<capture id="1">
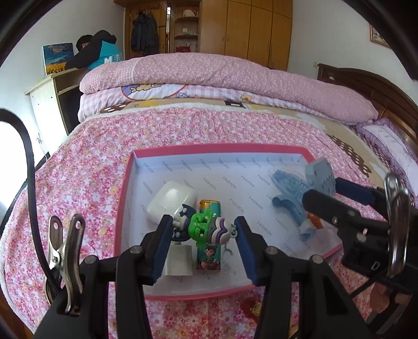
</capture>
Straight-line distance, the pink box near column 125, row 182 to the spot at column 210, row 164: 11.9 cm.
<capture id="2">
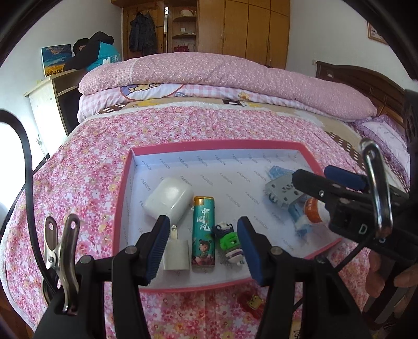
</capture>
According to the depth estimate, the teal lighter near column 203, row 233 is 15.4 cm from the camera.
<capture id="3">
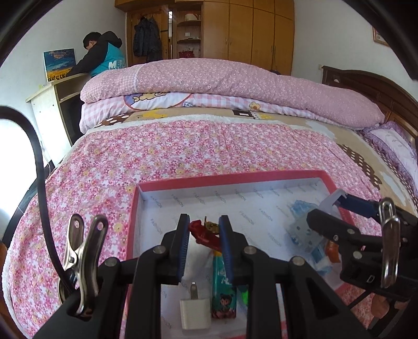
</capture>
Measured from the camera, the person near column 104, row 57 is 85.3 cm away.
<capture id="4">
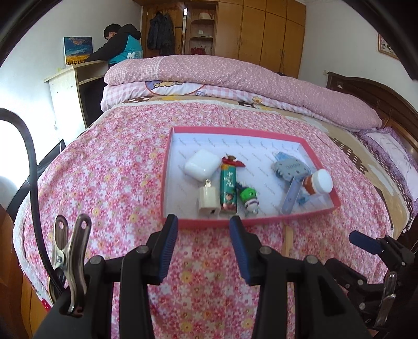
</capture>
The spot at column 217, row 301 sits 13.3 cm from the camera.
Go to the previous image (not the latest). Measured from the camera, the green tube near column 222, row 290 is 12.1 cm away.
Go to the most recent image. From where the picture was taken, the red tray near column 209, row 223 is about 17.0 cm away.
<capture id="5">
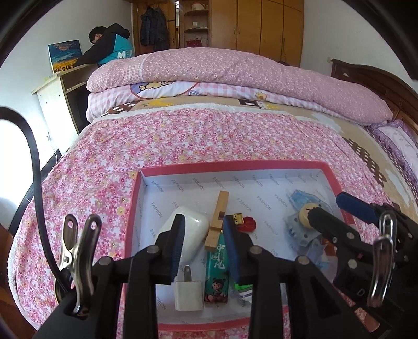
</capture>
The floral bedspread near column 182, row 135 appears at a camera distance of 31.9 cm.
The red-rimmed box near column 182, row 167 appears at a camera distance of 19.1 cm.
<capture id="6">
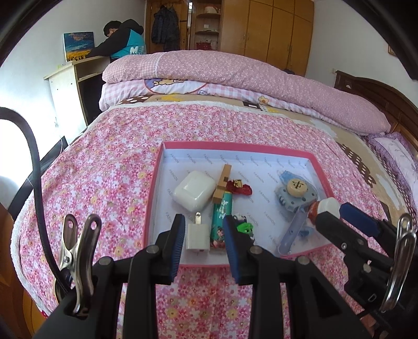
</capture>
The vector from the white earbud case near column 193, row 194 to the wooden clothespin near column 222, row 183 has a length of 4.0 cm.
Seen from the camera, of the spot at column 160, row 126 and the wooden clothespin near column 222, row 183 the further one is the spot at column 160, row 126.
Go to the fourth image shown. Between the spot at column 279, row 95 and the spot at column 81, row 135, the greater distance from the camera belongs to the spot at column 279, row 95.
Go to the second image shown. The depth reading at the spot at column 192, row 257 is 14.1 cm.
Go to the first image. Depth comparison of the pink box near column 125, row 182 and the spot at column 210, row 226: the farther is the pink box near column 125, row 182.
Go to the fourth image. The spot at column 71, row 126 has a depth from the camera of 98.3 cm.
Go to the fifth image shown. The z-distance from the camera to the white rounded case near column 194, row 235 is 14.9 cm.
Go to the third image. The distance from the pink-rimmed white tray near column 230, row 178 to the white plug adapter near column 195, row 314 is 15.3 cm.
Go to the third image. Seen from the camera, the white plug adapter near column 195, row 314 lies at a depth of 9.5 cm.
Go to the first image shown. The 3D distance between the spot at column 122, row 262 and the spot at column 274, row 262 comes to 7.3 cm.
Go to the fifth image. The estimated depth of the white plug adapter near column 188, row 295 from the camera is 11.0 cm.
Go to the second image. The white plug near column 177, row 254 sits 12.7 cm from the camera.
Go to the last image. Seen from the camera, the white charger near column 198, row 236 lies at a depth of 16.0 cm.
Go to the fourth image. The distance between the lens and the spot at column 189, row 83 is 63.5 cm.
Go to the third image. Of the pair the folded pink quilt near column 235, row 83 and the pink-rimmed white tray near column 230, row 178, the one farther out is the folded pink quilt.
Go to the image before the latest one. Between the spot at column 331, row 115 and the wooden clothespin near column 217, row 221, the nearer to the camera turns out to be the wooden clothespin near column 217, row 221.
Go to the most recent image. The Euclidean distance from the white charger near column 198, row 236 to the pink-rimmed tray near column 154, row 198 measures 7.5 cm.
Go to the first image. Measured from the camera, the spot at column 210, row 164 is 22.9 cm away.
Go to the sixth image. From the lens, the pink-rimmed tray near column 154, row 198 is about 19.5 cm away.
